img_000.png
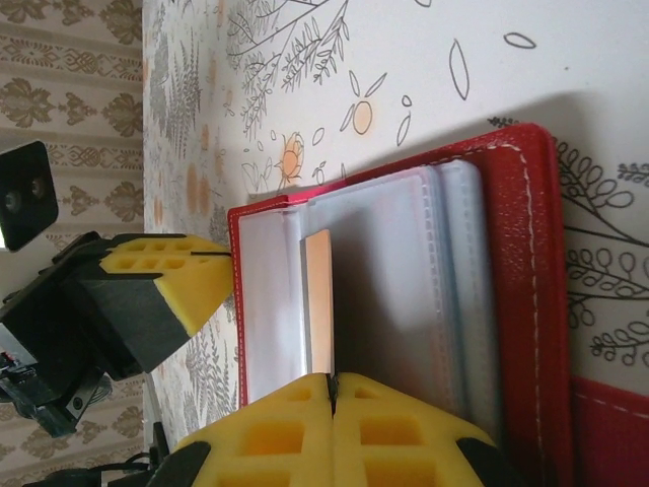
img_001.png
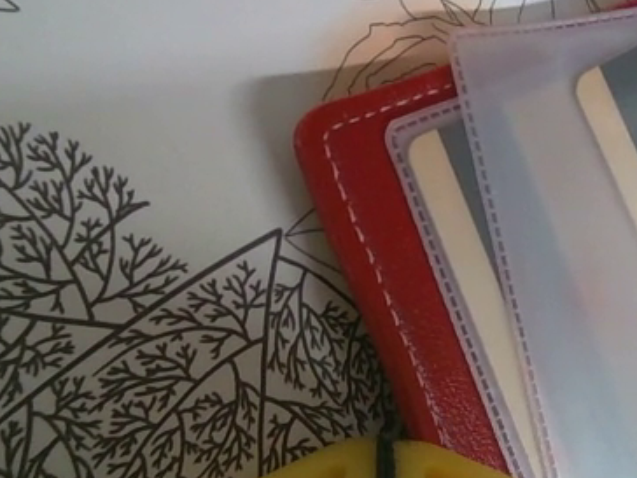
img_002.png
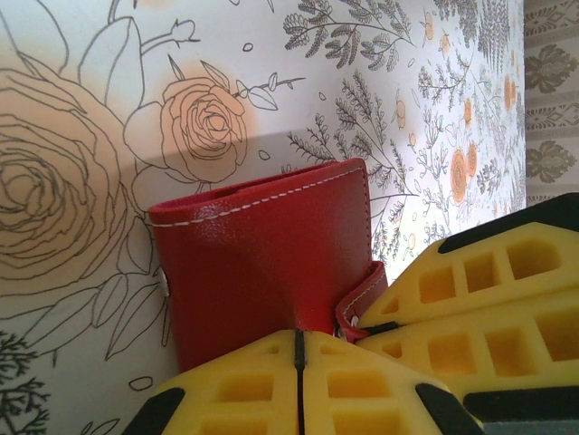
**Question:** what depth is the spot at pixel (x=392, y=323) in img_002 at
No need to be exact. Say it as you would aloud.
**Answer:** ten centimetres

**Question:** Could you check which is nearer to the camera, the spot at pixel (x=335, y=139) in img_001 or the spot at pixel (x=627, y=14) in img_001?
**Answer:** the spot at pixel (x=335, y=139) in img_001

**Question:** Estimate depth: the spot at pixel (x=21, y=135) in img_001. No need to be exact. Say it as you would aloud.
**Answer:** eight centimetres

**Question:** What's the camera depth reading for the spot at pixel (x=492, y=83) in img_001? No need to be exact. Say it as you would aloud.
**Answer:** ten centimetres

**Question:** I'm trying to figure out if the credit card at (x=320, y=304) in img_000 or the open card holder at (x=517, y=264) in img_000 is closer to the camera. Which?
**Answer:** the open card holder

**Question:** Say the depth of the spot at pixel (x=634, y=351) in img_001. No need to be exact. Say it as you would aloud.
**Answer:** ten centimetres

